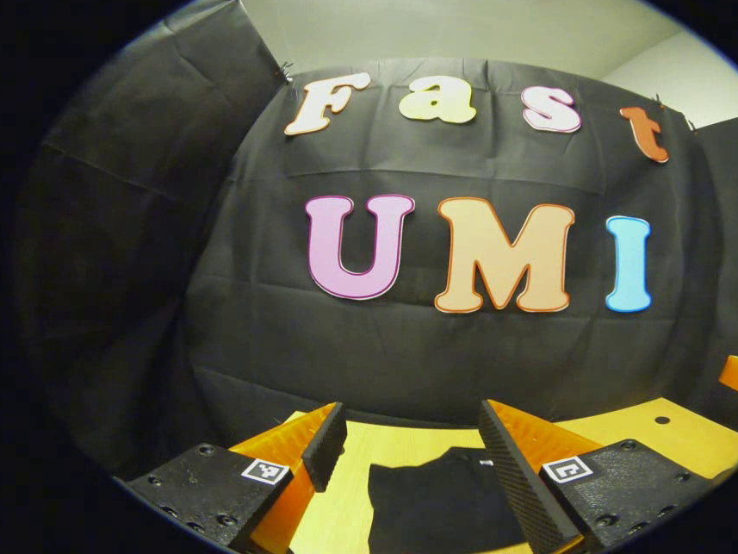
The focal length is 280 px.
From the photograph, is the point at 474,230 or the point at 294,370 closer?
the point at 474,230

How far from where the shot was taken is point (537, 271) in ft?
1.731

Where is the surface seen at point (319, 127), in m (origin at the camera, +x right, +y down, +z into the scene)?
(-0.176, -0.524, 0.729)

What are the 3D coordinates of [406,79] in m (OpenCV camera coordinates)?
(0.085, -0.729, 0.659)

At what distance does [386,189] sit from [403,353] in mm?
450

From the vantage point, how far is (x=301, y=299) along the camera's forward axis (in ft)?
2.249

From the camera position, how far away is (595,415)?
1.422 ft

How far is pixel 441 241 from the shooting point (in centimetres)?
59.6

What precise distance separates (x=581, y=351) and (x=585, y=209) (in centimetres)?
40.9

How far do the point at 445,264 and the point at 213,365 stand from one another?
766 millimetres

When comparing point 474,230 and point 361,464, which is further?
point 474,230

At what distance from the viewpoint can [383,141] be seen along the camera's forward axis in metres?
0.661

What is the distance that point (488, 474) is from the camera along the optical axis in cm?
32.0

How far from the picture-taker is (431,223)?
604mm

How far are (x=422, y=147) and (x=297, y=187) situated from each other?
369mm

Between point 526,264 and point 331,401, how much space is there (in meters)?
0.615

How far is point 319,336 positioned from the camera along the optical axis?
0.663m

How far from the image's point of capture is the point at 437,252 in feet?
1.958

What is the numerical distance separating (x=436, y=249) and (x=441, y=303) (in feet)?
0.459

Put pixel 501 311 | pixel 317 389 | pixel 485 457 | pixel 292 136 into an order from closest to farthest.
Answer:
1. pixel 485 457
2. pixel 501 311
3. pixel 317 389
4. pixel 292 136

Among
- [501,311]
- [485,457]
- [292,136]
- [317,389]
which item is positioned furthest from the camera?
[292,136]

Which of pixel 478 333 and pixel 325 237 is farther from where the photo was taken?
pixel 325 237

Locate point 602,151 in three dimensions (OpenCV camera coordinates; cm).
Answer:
(62.2, -40.5, 46.1)
